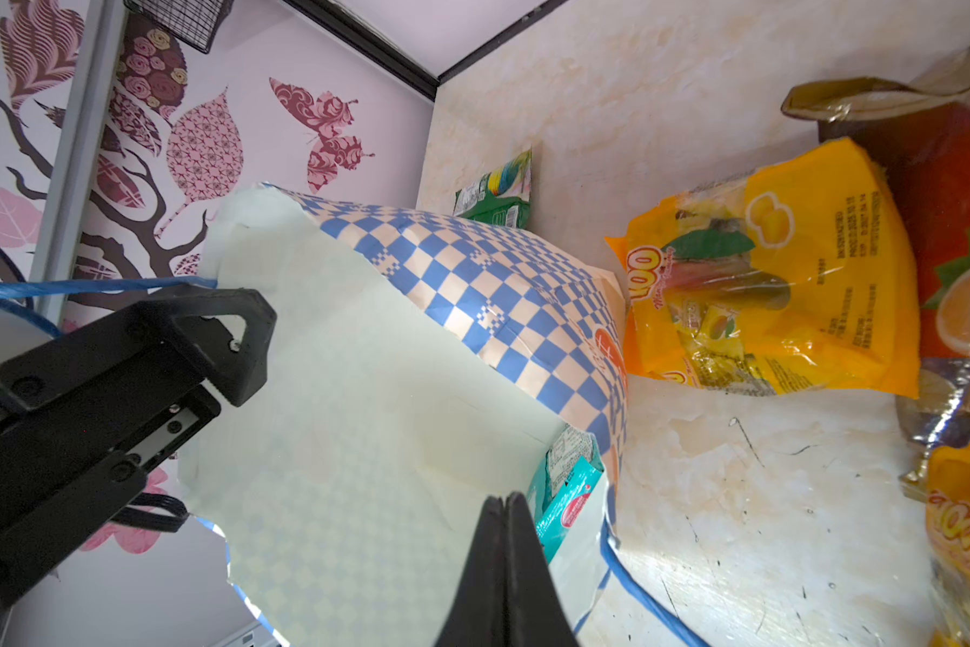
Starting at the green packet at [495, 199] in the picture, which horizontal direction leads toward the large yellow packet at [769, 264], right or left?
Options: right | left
right
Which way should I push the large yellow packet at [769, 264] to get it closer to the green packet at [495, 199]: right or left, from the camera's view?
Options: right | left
left
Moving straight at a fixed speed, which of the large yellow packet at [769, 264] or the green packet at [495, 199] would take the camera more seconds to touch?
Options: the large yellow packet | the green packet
the green packet
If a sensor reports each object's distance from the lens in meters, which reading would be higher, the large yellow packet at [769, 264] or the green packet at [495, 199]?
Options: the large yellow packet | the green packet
the green packet
